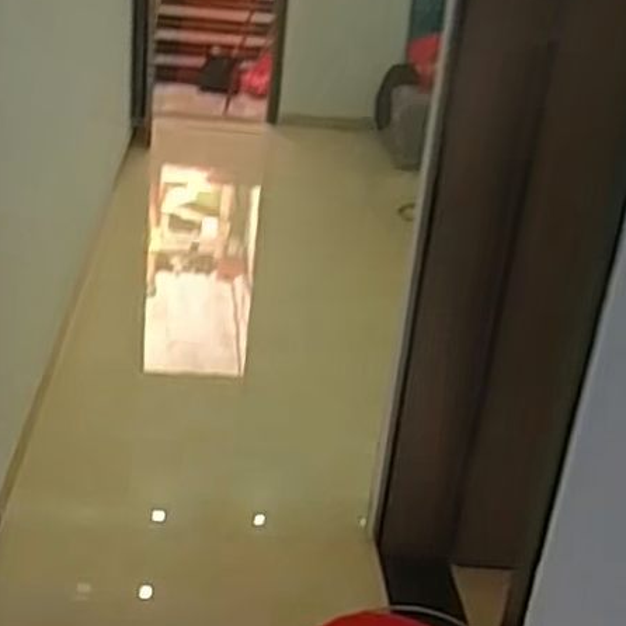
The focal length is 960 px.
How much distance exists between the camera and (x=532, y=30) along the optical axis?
5.983 feet

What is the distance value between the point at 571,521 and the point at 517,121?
91.5cm

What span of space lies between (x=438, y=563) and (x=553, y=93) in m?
0.997

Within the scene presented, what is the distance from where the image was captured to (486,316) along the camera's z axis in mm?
1999

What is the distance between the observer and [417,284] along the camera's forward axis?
2.034m

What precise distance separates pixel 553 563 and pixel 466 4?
1.094m

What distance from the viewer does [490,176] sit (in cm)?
193.4

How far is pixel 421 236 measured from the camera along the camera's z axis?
200.3 cm

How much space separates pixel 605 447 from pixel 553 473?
110 mm

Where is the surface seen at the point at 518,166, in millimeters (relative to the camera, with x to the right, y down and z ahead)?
(398, -285, 1922)

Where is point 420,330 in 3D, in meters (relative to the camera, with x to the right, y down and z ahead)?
(0.224, 0.038, 2.053)

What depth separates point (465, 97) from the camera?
190.7 centimetres

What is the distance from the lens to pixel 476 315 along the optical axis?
2008 millimetres

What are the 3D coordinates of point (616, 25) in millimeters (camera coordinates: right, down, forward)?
(540, -513, 1787)

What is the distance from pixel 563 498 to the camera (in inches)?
48.15

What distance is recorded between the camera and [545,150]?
1985 millimetres

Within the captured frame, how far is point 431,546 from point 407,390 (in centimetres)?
34.0
